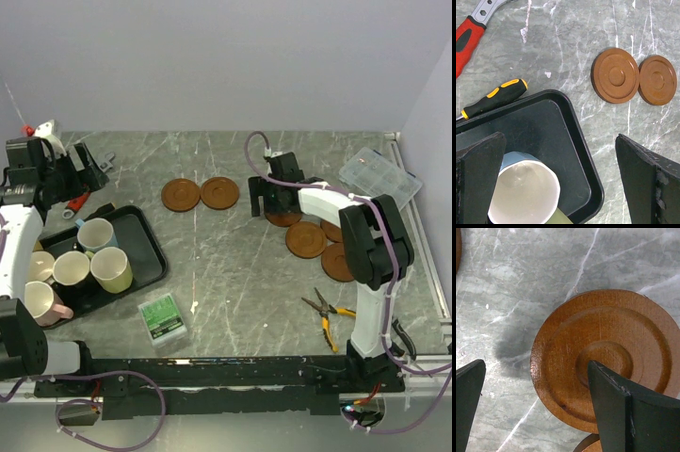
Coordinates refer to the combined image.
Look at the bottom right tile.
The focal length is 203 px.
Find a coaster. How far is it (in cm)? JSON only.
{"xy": [561, 358], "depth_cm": 15.0}
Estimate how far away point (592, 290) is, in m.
0.14
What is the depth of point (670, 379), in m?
0.14
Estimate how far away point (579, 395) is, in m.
0.15
